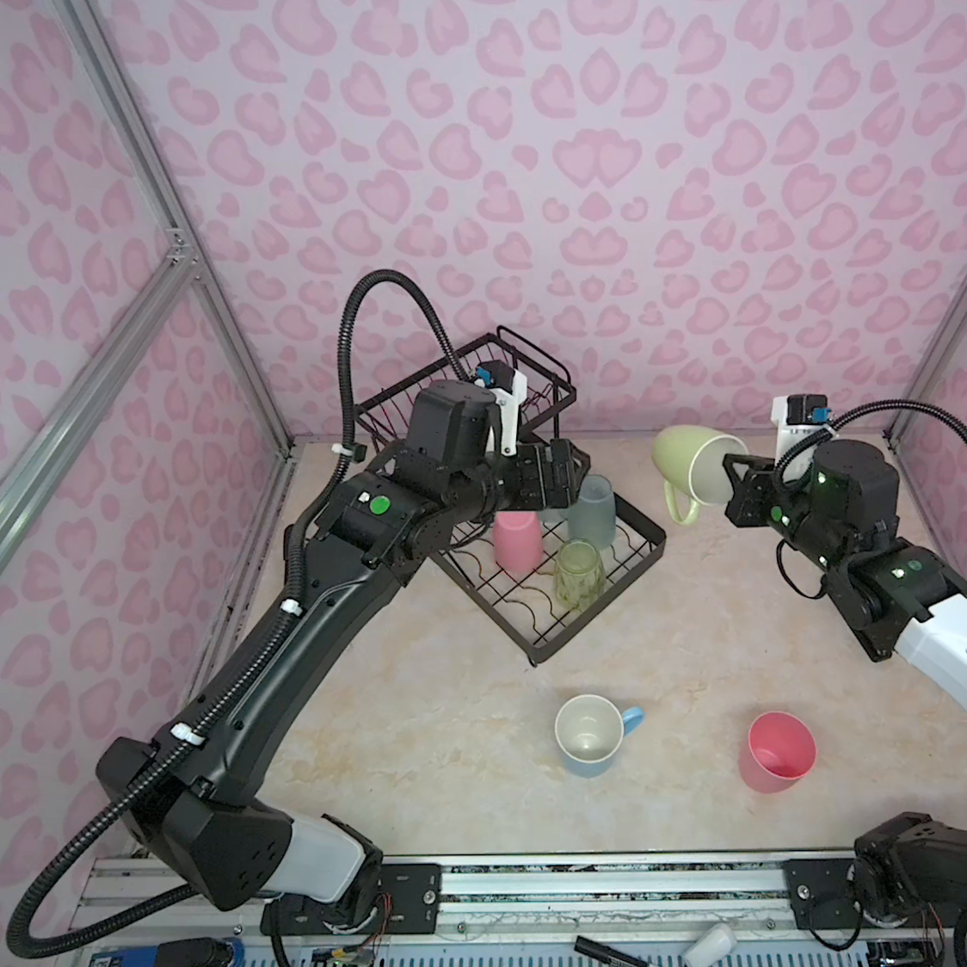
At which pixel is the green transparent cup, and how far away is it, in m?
(580, 577), 0.919 m
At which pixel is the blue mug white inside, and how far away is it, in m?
(590, 729), 0.865 m
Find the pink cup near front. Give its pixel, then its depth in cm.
(779, 751), 84.8 cm
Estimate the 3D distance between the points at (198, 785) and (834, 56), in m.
1.00
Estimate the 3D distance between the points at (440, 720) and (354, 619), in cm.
47.5
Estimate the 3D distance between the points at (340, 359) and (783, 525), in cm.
44.0
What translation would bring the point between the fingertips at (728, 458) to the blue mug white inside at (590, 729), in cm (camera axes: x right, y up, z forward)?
-15.7, -35.9, 10.4
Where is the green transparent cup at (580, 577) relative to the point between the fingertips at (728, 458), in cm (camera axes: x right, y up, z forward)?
-16.9, -16.3, 15.9
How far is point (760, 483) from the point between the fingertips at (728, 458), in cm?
10.7
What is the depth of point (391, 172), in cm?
89.8
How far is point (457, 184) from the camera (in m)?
0.91
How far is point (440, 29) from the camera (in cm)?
77.7
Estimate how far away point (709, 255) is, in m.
0.99
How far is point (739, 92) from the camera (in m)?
0.83
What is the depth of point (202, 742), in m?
0.41
